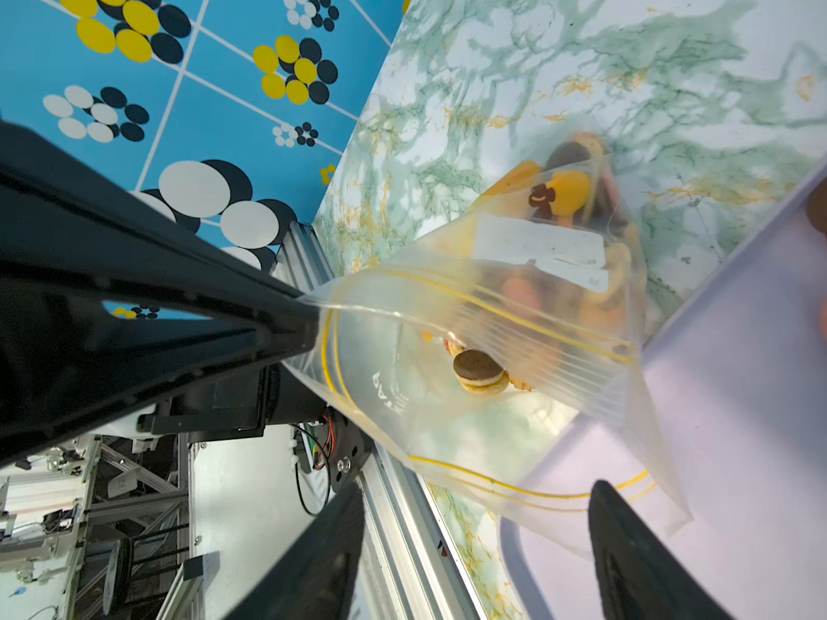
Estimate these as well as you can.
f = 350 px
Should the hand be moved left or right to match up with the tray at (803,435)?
right
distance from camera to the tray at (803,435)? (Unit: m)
0.141 metres
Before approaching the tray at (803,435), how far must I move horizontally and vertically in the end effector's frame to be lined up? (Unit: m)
0.136 metres right; 0.020 metres down
